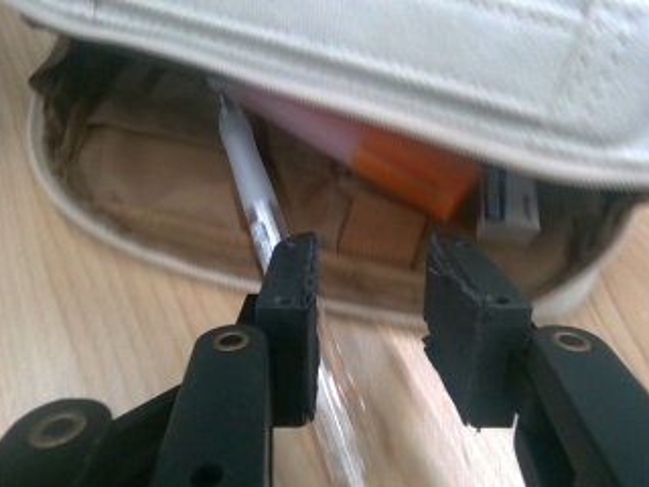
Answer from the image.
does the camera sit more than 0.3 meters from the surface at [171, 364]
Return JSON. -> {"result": false}
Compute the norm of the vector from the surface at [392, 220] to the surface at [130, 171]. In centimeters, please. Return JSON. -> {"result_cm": 10.9}
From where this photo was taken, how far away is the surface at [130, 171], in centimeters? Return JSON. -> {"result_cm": 18.3}
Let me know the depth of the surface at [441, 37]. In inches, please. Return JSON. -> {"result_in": 3.8}
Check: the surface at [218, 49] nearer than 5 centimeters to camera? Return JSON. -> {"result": false}
